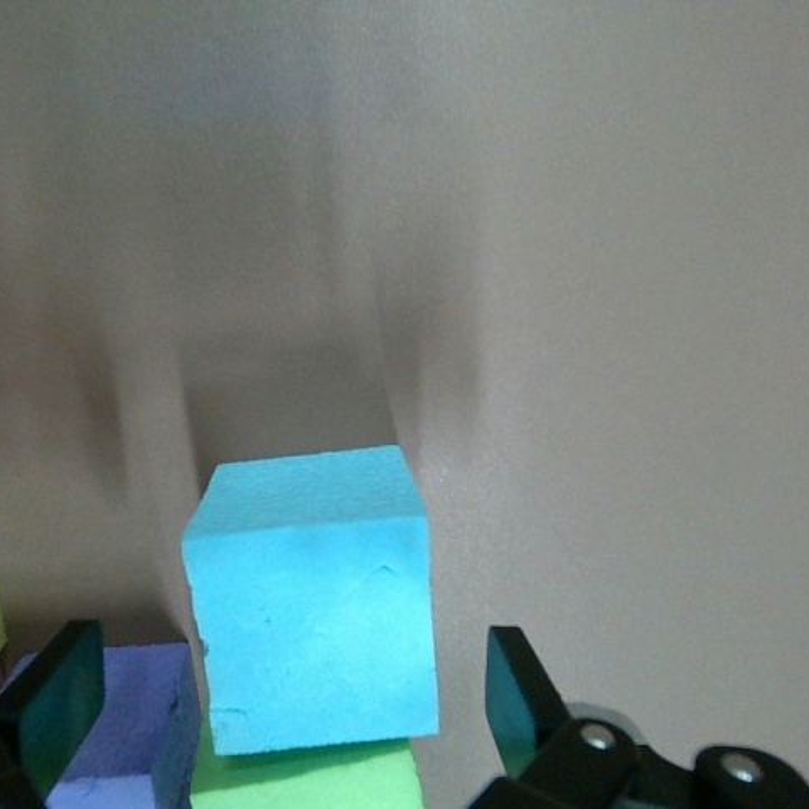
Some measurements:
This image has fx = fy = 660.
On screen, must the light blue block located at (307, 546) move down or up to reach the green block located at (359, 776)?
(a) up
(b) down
(b) down
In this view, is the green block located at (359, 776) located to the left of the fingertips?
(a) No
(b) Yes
(a) No
